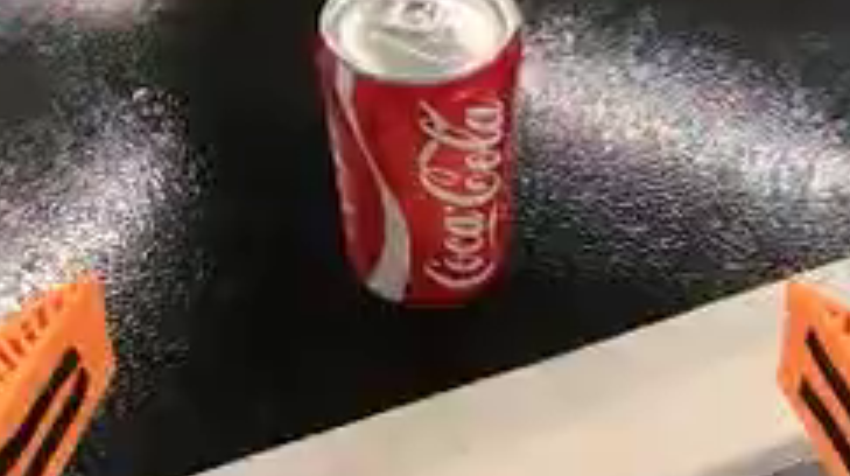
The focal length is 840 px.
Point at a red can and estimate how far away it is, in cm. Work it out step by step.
Position in the image: (421, 138)
Endpoints: (327, 133), (512, 133)
Apparent span = 512 - 327 = 185 px
Real span: about 5.4 cm
Distance = focal length * real span / apparent span = 840 * 5.4 / 185 = 24.5 cm
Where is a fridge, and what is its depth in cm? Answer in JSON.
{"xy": [229, 22], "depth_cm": 39.8}
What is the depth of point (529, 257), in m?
0.300
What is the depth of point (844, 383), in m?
0.152
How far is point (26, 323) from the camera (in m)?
0.156
